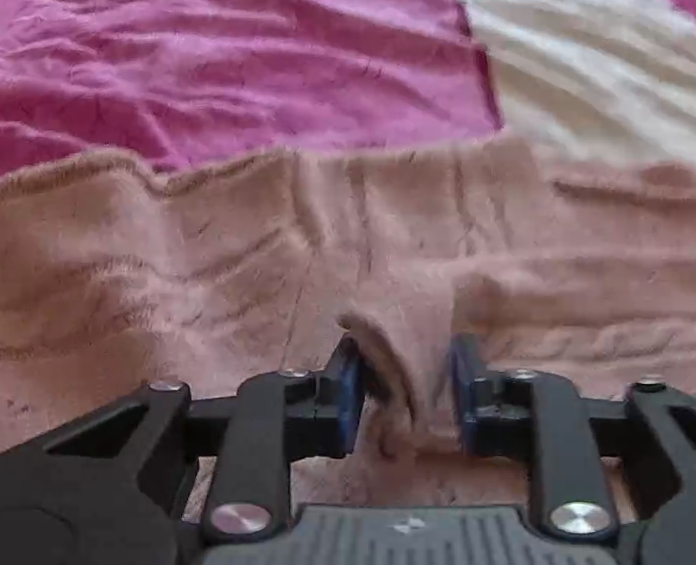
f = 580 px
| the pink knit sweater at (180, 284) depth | 20.4 cm |
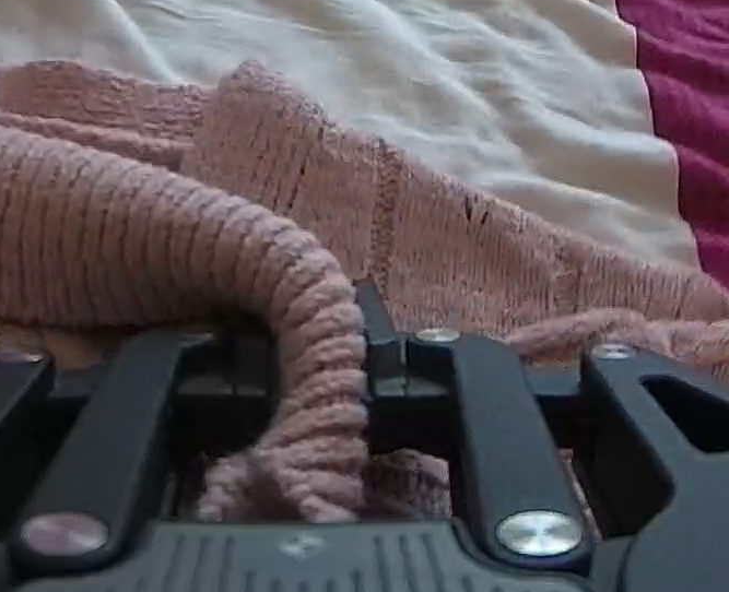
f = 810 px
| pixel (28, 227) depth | 11.8 cm |
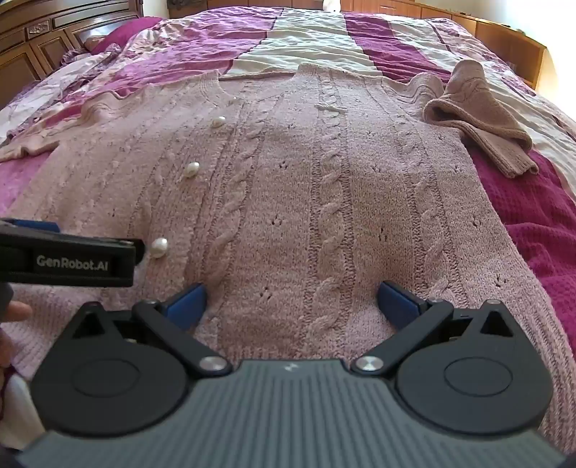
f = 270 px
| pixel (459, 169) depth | 17.4 cm |
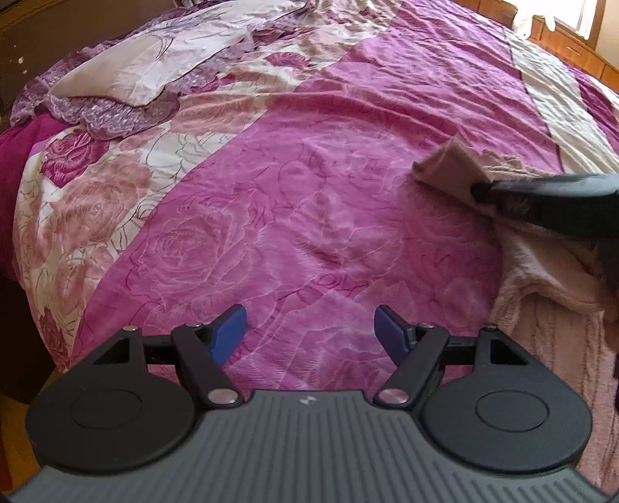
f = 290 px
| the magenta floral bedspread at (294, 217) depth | 22.6 cm |
